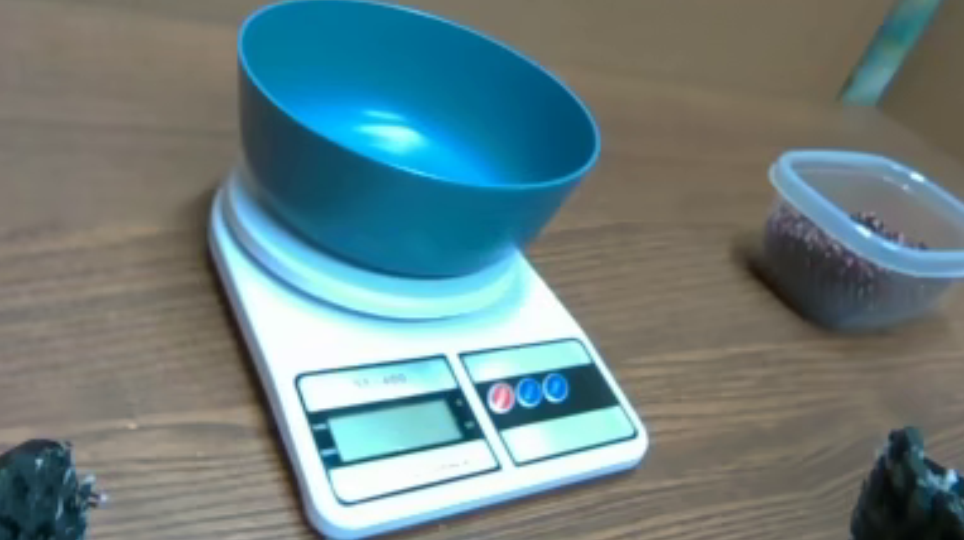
Query: The round blue bowl near column 420, row 137 and the display: which one is closer to the gripper's fingertips?
Result: the display
Query: From the scale near column 442, row 389, in which camera directions and by how much does the display near column 405, row 427 lie? Left/right, up/down, forward/back please. Use centimeters.
Result: 1.3 cm left / 0.9 cm down / 2.1 cm back
